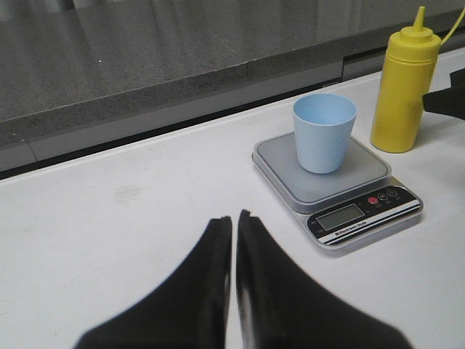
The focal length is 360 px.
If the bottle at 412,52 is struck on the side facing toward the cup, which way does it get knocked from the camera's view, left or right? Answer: Right
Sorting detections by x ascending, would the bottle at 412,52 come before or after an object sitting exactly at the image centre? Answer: After
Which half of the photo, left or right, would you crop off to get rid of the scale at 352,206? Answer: Right
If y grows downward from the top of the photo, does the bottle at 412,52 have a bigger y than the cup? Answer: No
